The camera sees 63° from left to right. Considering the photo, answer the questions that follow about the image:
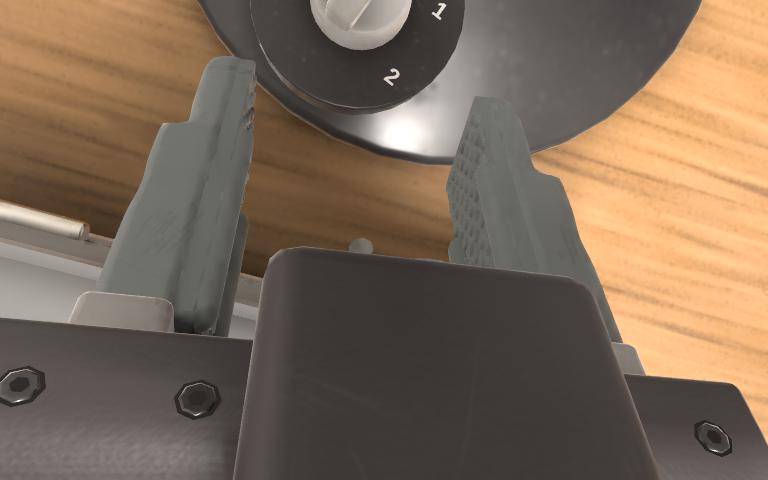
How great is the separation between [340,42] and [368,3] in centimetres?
1.9

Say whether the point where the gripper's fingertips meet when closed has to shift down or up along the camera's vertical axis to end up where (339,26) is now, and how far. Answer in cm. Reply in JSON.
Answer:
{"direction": "up", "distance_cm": 3.5}

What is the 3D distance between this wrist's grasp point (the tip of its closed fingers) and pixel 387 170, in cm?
9.0

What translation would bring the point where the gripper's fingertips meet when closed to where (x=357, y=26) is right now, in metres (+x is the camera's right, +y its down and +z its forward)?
(-0.002, -0.036, 0.033)

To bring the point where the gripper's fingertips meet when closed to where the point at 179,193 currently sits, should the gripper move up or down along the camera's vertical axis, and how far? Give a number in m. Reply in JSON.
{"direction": "down", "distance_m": 0.020}

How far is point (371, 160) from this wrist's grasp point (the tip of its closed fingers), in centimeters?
8.9

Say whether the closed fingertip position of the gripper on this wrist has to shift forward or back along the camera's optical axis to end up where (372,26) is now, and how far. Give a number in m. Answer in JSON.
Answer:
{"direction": "forward", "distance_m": 0.034}

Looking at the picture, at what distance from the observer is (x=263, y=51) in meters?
0.210

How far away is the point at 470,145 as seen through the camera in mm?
149

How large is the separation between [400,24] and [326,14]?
0.082ft

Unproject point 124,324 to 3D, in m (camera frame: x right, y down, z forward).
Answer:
(-0.034, 0.011, 0.082)

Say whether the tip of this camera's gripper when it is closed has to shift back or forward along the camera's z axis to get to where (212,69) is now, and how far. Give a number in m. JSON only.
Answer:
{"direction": "back", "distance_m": 0.020}

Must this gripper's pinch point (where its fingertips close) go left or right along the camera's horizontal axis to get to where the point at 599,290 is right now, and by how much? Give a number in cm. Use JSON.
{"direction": "right", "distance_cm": 4.3}

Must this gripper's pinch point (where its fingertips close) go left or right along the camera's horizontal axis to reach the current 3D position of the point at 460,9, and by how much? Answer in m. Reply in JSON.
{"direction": "right", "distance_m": 0.031}

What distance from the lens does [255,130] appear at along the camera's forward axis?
0.782 ft

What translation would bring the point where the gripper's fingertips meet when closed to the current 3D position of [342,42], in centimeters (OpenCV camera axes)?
(-0.7, -3.4, 4.3)

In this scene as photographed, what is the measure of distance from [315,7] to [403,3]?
27mm

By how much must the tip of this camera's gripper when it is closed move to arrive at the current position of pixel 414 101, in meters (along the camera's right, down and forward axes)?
(0.017, -0.021, 0.069)

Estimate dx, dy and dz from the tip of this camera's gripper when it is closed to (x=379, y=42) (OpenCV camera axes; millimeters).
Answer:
(5, -34, 43)

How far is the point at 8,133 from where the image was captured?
0.228 m
